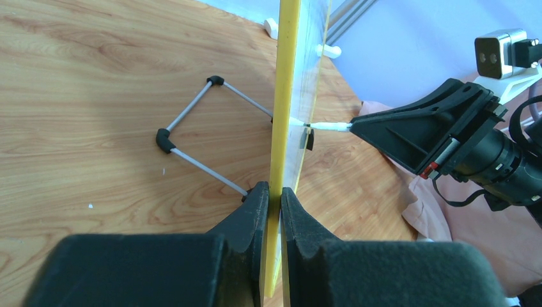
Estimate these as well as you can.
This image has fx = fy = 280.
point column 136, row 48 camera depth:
29.9 centimetres
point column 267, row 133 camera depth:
38.0 centimetres
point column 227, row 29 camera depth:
47.9 centimetres
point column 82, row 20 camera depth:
27.0 centimetres
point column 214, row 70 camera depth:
38.0 centimetres
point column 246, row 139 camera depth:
34.2 centimetres
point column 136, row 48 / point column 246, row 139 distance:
15.7 centimetres
